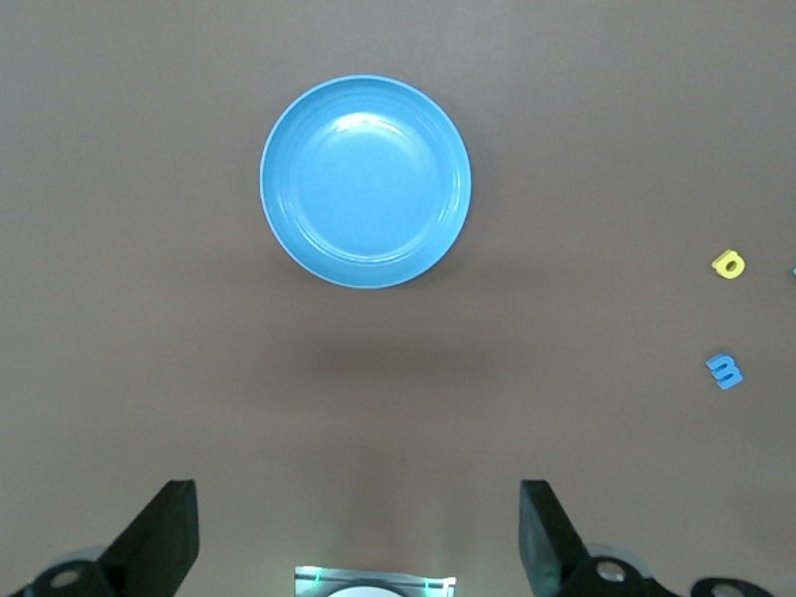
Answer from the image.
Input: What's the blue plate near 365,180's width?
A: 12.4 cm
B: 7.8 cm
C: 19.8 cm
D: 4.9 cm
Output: C
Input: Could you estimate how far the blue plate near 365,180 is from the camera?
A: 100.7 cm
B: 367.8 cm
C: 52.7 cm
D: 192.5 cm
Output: C
